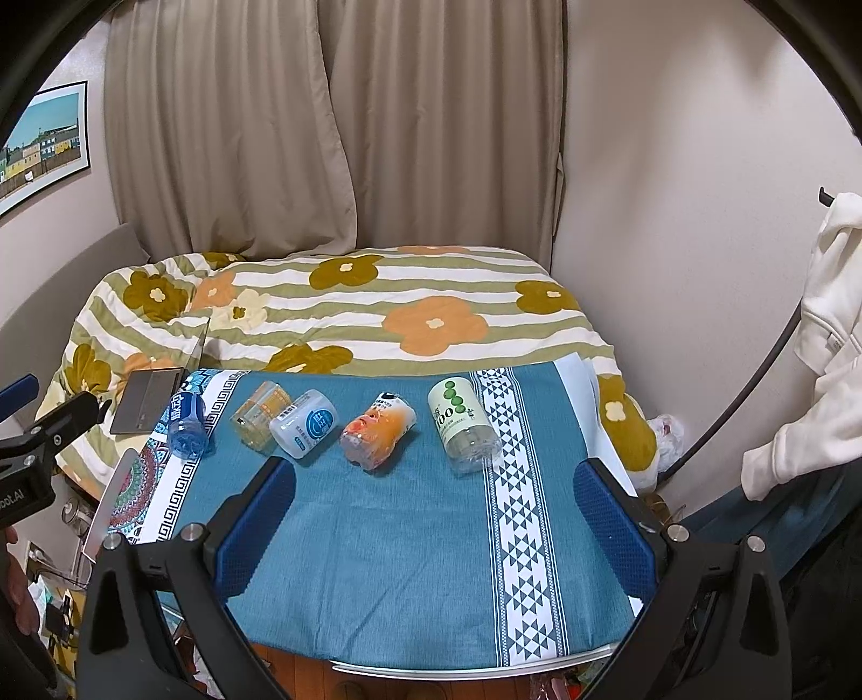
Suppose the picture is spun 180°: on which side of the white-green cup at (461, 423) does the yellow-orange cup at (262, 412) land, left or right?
right
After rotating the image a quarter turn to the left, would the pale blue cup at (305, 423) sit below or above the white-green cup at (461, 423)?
below
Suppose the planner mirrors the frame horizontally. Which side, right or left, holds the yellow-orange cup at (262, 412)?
right
